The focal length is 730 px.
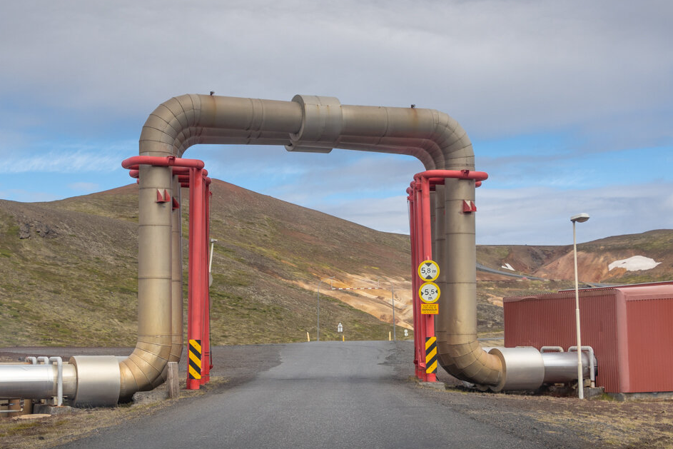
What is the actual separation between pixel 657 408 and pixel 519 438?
9634mm

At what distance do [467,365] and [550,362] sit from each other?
2733 millimetres

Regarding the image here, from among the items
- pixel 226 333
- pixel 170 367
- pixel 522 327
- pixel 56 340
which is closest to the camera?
pixel 170 367

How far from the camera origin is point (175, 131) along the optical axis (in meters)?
22.1

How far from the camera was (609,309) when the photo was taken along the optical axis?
23.9 metres

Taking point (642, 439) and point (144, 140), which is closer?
point (642, 439)

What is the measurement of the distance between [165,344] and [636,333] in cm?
1467

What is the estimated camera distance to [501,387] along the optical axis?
23.2m

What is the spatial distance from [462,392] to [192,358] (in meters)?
8.59

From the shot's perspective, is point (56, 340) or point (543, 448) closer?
point (543, 448)

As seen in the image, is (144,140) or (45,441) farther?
(144,140)

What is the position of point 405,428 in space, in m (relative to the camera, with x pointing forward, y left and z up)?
(13.92, -1.30, -3.89)

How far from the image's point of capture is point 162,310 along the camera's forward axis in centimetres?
2089

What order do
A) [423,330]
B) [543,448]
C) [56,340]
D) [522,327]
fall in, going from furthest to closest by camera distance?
[56,340] → [522,327] → [423,330] → [543,448]

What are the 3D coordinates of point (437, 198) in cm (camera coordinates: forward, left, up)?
(2482, -339, 87)

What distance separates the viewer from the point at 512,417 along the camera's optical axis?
15.8 m

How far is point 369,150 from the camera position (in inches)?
984

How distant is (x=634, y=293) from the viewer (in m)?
23.9

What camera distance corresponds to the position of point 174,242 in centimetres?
2256

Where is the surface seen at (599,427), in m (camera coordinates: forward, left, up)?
(15.10, -5.36, -4.14)

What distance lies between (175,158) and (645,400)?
1646 cm

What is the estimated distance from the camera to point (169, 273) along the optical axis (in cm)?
2126

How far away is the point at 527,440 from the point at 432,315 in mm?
11253
